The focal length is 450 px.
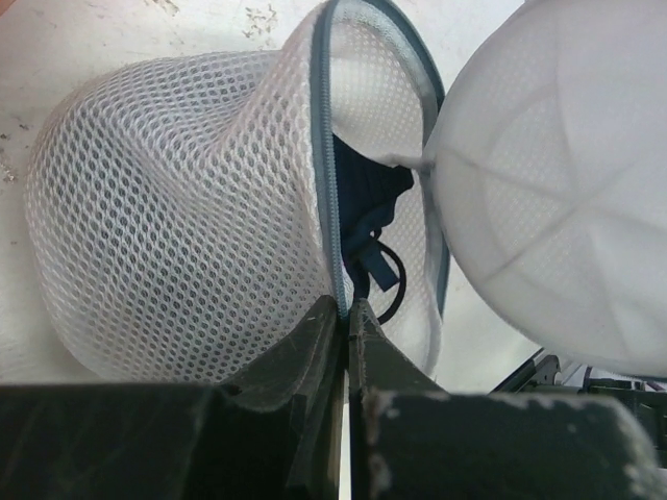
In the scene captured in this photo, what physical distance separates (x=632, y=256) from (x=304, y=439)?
0.142 m

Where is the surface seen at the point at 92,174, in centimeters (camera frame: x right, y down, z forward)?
(-8.6, -2.7, 16.6)

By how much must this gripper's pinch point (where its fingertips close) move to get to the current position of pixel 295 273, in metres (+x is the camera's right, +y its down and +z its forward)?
(-0.017, -0.011, 0.008)

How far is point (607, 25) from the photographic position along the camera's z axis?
0.145 meters

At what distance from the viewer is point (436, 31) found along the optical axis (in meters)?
0.472

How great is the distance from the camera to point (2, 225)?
0.205m

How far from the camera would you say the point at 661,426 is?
0.383m

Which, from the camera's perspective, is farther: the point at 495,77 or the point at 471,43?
the point at 471,43

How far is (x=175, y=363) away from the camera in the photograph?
7.19 inches

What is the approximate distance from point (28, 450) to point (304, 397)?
42 millimetres

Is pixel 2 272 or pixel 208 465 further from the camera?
pixel 2 272

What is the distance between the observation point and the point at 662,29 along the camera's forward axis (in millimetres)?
137

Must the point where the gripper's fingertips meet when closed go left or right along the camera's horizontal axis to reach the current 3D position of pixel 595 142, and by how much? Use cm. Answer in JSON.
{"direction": "right", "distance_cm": 8.4}

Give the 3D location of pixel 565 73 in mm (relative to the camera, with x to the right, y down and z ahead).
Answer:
(80, -61, 150)

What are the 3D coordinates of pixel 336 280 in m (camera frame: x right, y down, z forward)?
(0.001, 0.009, 0.136)

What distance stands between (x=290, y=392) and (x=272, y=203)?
3.44 inches

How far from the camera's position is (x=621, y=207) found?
0.487ft

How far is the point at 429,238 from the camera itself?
0.657ft

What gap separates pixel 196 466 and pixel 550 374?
600 mm

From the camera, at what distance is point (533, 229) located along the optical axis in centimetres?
16.9

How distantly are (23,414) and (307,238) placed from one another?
0.389 feet

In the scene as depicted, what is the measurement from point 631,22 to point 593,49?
1.3 centimetres

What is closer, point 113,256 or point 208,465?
point 208,465

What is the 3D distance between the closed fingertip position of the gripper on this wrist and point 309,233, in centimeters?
2.7

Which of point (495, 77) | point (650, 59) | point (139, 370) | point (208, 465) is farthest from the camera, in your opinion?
point (139, 370)

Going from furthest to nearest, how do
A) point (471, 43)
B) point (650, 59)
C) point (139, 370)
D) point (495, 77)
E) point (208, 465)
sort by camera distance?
point (471, 43) > point (139, 370) > point (495, 77) > point (650, 59) > point (208, 465)

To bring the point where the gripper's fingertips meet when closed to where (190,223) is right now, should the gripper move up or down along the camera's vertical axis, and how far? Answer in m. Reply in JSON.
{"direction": "up", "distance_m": 0.028}
